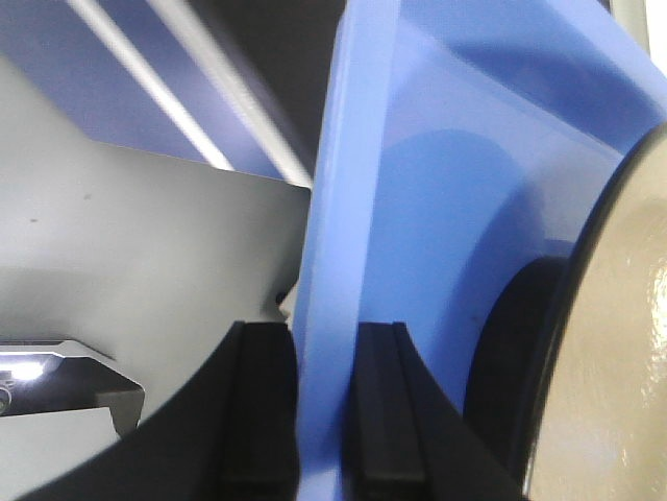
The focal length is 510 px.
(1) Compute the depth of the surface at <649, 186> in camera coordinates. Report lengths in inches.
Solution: Maybe 6.6 in.
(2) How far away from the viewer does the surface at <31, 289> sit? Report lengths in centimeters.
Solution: I'd estimate 97.1 cm.
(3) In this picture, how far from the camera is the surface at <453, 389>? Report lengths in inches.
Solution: 7.3 in or so.
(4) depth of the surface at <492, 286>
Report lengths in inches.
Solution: That's 7.7 in.
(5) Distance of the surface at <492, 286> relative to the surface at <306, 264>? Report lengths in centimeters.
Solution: I'd say 10.7 cm.
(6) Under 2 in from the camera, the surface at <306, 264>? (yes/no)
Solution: No.
